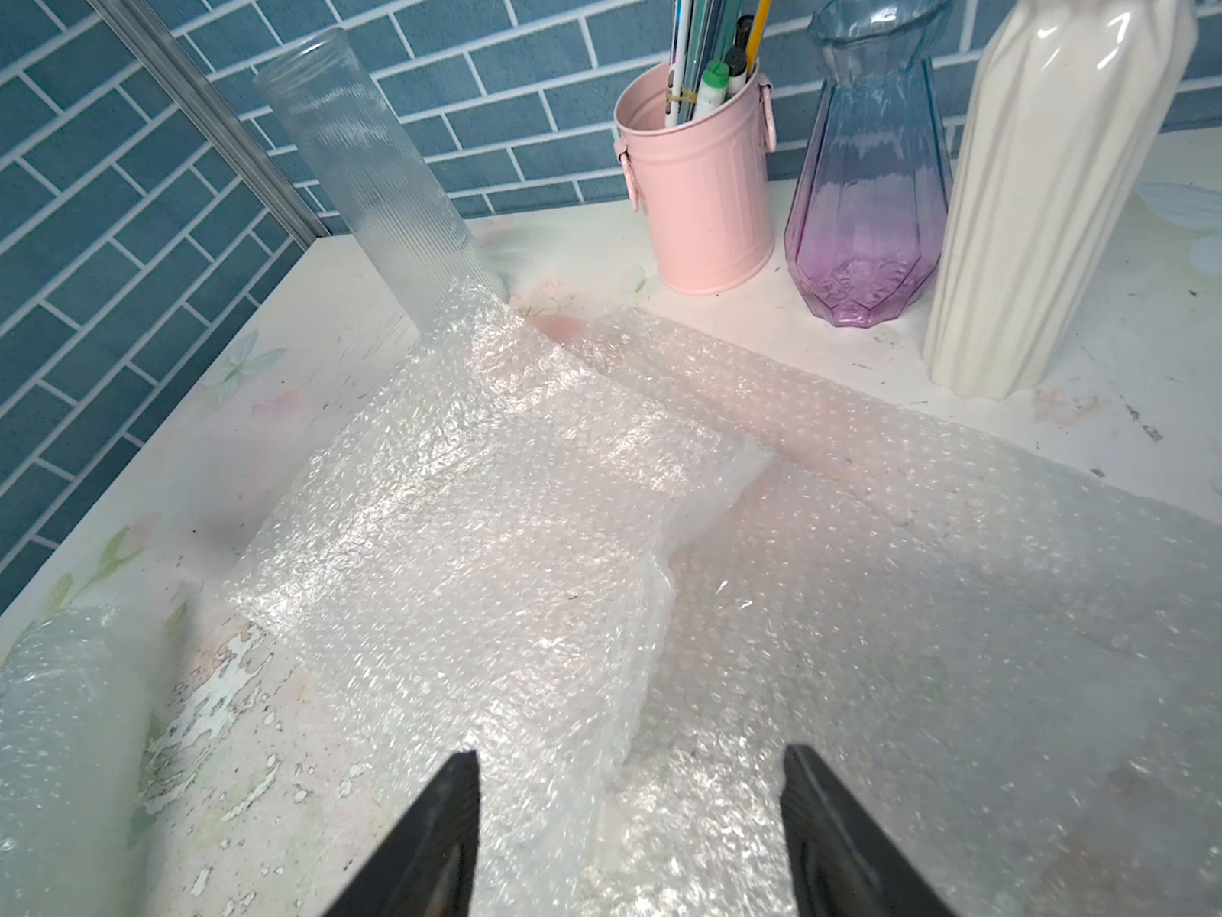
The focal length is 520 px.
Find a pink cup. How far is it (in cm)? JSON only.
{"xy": [693, 166], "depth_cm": 32.0}
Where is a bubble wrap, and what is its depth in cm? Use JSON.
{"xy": [454, 568], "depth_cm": 33.4}
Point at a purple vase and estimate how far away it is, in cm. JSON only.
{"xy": [866, 221], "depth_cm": 28.0}
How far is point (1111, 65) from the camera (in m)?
0.16
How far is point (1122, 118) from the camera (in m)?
0.17
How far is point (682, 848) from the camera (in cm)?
21.6
